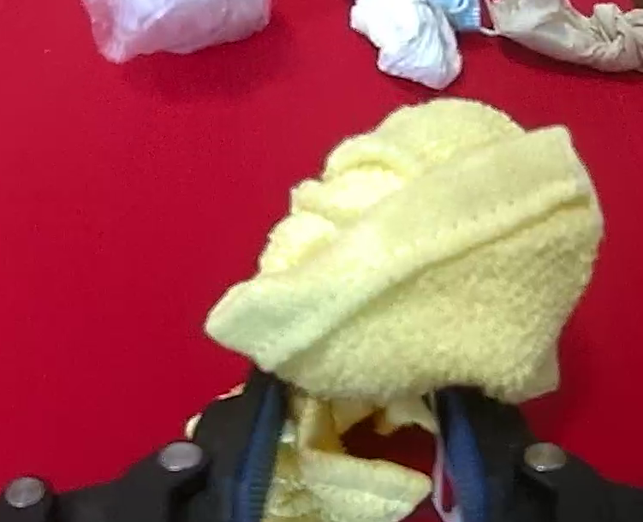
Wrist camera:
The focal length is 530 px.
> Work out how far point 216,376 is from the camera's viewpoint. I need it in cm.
14 cm
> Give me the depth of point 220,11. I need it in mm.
190 mm
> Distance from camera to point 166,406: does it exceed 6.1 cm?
yes
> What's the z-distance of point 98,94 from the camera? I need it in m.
0.20 m
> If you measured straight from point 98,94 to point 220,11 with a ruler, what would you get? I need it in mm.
62 mm
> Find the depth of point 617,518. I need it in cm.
7 cm
